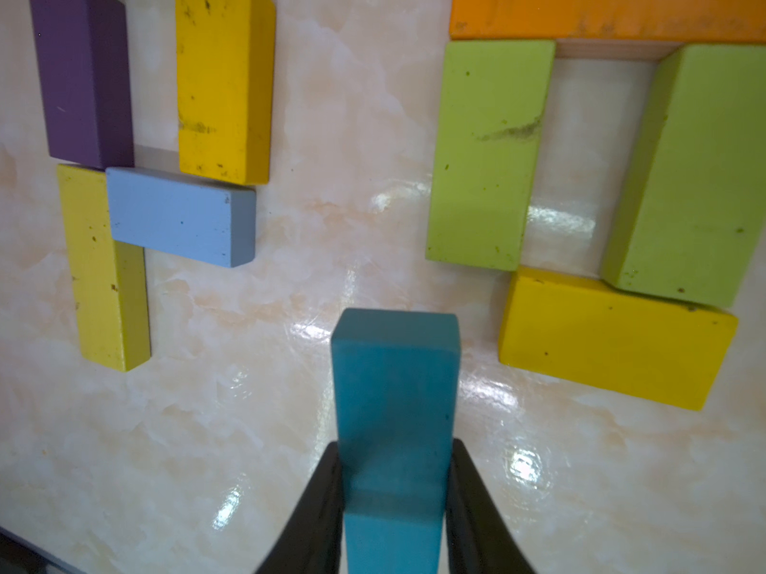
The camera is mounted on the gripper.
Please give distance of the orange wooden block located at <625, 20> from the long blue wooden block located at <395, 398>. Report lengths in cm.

10.8 centimetres

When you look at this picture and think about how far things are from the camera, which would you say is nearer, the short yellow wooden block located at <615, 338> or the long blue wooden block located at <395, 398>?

the long blue wooden block

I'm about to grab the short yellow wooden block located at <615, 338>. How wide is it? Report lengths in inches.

1.2 inches

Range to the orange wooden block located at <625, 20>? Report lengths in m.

0.084 metres

